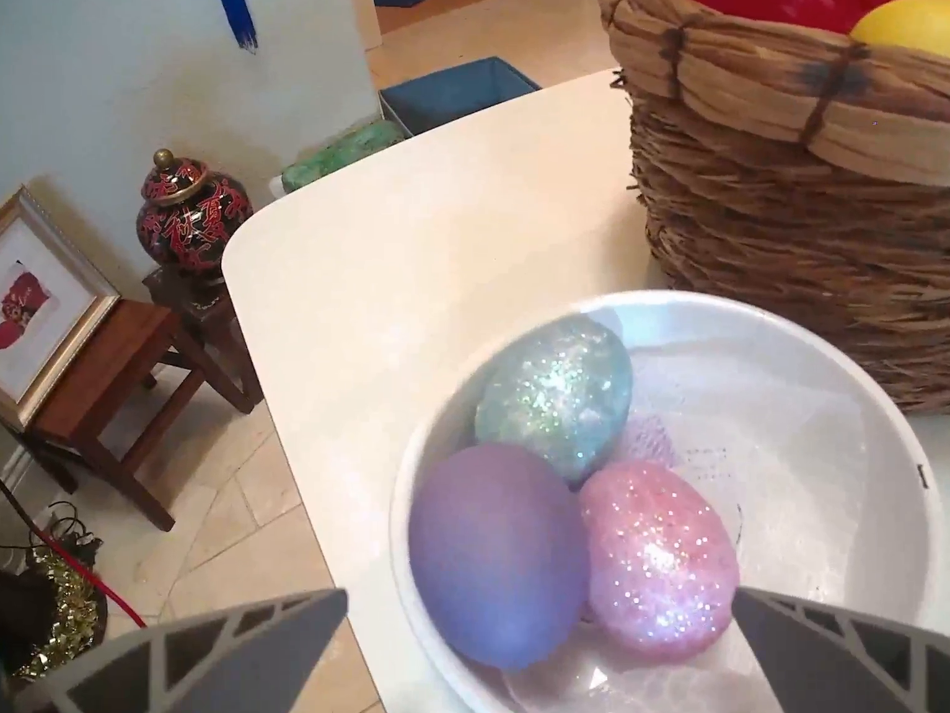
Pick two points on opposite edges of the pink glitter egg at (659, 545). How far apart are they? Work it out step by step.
Actual size ≈ 5.1 cm
Edges: (652, 458), (669, 662)
Size in pixels = √((669 − 652)² + (662 − 458)²) = 205 px
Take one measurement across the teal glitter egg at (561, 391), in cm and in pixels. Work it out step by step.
Actual size ≈ 4.3 cm
Edges: (491, 359), (626, 422)
Size in pixels = √((626 − 491)² + (422 − 359)²) = 149 px
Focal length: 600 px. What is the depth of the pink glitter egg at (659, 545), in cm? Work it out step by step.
Distance from the camera = focal length × actual size / size in pixels = 600 × 5.1 / 205 = 14.9 cm
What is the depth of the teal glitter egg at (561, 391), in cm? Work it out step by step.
Distance from the camera = focal length × actual size / size in pixels = 600 × 4.3 / 149 = 17.3 cm
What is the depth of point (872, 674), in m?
0.074
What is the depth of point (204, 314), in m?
1.089
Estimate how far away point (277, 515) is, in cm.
110.8
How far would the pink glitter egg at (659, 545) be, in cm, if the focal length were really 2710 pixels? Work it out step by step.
Distance from the camera = focal length × actual size / size in pixels = 2710 × 5.1 / 205 = 67.4 cm
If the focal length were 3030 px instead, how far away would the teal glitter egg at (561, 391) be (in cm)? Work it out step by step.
Distance from the camera = focal length × actual size / size in pixels = 3030 × 4.3 / 149 = 87.4 cm
